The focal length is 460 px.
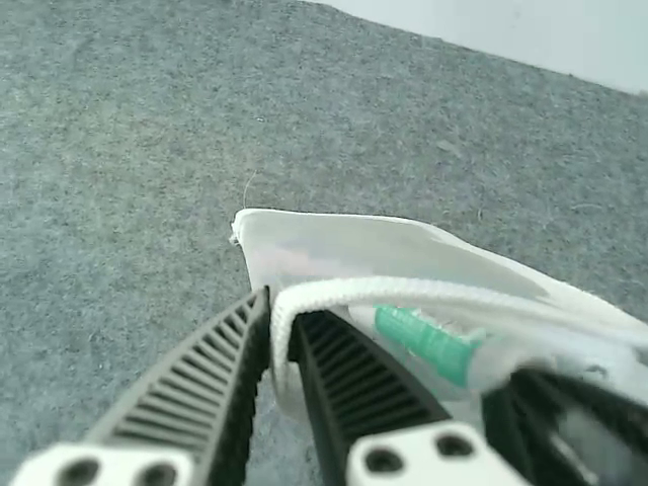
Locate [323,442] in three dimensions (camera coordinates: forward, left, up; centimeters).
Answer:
(9.0, 0.0, -3.8)

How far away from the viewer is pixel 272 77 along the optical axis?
1.168 feet

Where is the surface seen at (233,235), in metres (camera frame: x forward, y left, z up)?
(0.295, 0.059, 0.008)

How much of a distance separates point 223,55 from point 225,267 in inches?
7.17

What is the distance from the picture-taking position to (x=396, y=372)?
9.6 centimetres

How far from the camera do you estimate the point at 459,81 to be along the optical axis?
1.213 feet

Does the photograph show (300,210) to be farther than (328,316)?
Yes

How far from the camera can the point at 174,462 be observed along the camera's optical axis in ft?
0.232

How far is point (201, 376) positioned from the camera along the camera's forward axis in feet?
0.317

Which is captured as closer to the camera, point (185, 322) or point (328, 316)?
point (328, 316)

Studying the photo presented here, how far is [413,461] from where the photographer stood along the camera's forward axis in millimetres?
71

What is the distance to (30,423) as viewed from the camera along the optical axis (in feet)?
0.804

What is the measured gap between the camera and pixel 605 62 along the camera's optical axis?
390 mm

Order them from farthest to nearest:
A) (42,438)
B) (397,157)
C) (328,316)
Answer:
(397,157) → (42,438) → (328,316)

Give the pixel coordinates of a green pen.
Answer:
(425, 343)

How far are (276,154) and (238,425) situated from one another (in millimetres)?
255

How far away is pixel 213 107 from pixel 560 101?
0.899ft

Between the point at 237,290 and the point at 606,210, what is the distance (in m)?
0.262
